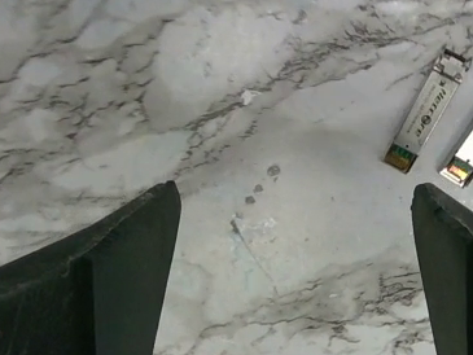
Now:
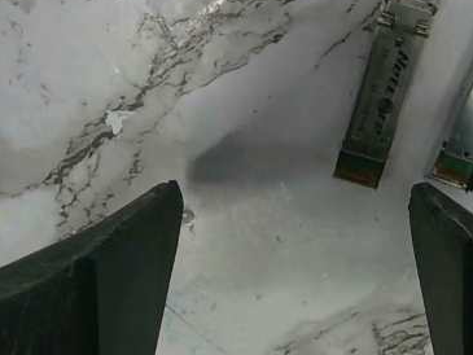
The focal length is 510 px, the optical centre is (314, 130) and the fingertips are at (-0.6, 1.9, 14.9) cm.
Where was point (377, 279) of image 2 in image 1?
[391, 240]
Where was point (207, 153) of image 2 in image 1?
[302, 130]
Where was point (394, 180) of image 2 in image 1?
[419, 171]
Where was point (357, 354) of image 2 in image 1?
[363, 296]
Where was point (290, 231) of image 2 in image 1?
[342, 194]
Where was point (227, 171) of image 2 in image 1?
[311, 144]
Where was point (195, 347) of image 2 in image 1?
[249, 271]
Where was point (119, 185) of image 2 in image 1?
[235, 140]
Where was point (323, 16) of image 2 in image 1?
[398, 60]
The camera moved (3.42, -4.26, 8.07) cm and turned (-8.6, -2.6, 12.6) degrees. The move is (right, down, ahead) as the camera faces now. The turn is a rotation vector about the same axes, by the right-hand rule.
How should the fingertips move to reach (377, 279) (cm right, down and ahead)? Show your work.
Match in image 1: (391, 240)
Lens distortion: small
Corrected for the turn = (391, 240) rotated by (8.6, 2.6, -12.6) degrees = (427, 141)
Shift in y = 141 - 279 = -138 px
Pixels from centre = 141 - 130 = 11 px
Depth = (focal length · move down - pixels from centre · move ahead) / shift = (510 · (-4.26) - 11 · 8.07) / (-138) = (-2172.6 - 88.77) / (-138) = -2261.37 / (-138) = 16.4 cm
Right of the camera = (x - centre x) · depth / focal length = (377 - 314) · 16.4 / 510 = 2.0 cm
Down from the camera = (y - centre y) · depth / focal length = (279 - 130) · 16.4 / 510 = 4.8 cm
Offset = (right, down, depth) - fingertips = (2.0, 4.8, 16.4) - (-0.6, 1.9, 14.9) = (2.6, 2.9, 1.5) cm
Between the fingers? no
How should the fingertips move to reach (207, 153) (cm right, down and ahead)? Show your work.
Match in image 1: (302, 130)
Lens distortion: small
Corrected for the turn = (302, 130) rotated by (8.6, 2.6, -12.6) degrees = (317, 54)
Shift in x = 317 - 207 = 110 px
Pixels from centre = 317 - 314 = 3 px
Depth = (focal length · move right - pixels from centre · move ahead) / shift = (510 · 3.42 - 3 · 8.07) / 110 = (1744.2 - 24.21) / 110 = 1719.99 / 110 = 15.6 cm
Right of the camera = (x - centre x) · depth / focal length = (207 - 314) · 15.6 / 510 = -3.3 cm
Down from the camera = (y - centre y) · depth / focal length = (153 - 130) · 15.6 / 510 = 0.7 cm
Offset = (right, down, depth) - fingertips = (-3.3, 0.7, 15.6) - (-0.6, 1.9, 14.9) = (-2.7, -1.2, 0.7) cm
Between the fingers? maybe
